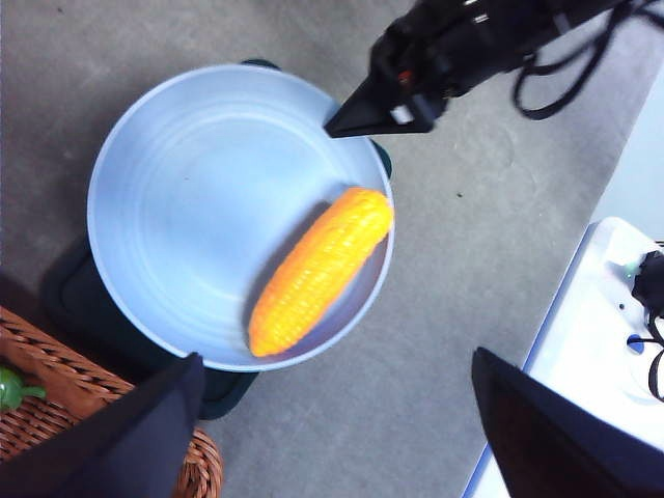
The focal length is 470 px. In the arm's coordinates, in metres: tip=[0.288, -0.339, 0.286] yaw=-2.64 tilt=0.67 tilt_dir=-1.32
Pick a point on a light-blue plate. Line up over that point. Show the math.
Light-blue plate: at (198, 198)
Spot straight below the gripper: (279, 381)
Offset right in the image ≈ -0.068 m
Offset up in the image ≈ 0.138 m
Image right, in the arm's axes = (cos(yaw), sin(yaw)) = (cos(-2.64), sin(-2.64)) = (-0.877, -0.481)
Image up, in the arm's axes = (-sin(yaw), cos(yaw)) = (0.481, -0.877)
Move = offset right · image right + offset up · image up = -0.068 · (-0.877, -0.481) + 0.138 · (0.481, -0.877) = (0.126, -0.088) m
Goal = tip + move = (0.288, -0.339) + (0.126, -0.088) = (0.414, -0.427) m
Distance to move = √(0.126² + (-0.088)²) = 0.154 m
Lined up before moving (within 0.02 m)? 0.154 ≥ 0.02, so no
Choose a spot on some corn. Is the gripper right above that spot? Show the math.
Corn: at (320, 268)
Spot straight below the gripper: (279, 381)
Offset right in the image ≈ 0.024 m
Offset up in the image ≈ 0.078 m
Image right, in the arm's axes = (cos(yaw), sin(yaw)) = (cos(-2.64), sin(-2.64)) = (-0.877, -0.481)
Image up, in the arm's axes = (-sin(yaw), cos(yaw)) = (0.481, -0.877)
Move = offset right · image right + offset up · image up = 0.024 · (-0.877, -0.481) + 0.078 · (0.481, -0.877) = (0.016, -0.080) m
Goal = tip + move = (0.288, -0.339) + (0.016, -0.080) = (0.304, -0.419) m
Distance to move = √(0.016² + (-0.080)²) = 0.082 m
Lined up (within 0.02 m)? 0.082 ≥ 0.02, so no
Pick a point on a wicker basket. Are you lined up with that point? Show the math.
Wicker basket: at (42, 416)
Spot straight below the gripper: (279, 381)
Offset right in the image ≈ -0.159 m
Offset up in the image ≈ -0.021 m
Image right, in the arm's axes = (cos(yaw), sin(yaw)) = (cos(-2.64), sin(-2.64)) = (-0.877, -0.481)
Image up, in the arm's axes = (-sin(yaw), cos(yaw)) = (0.481, -0.877)
Move = offset right · image right + offset up · image up = -0.159 · (-0.877, -0.481) + (-0.021) · (0.481, -0.877) = (0.129, 0.095) m
Goal = tip + move = (0.288, -0.339) + (0.129, 0.095) = (0.417, -0.244) m
Distance to move = √(0.129² + 0.095²) = 0.160 m
Lined up (within 0.02 m)? 0.160 ≥ 0.02, so no
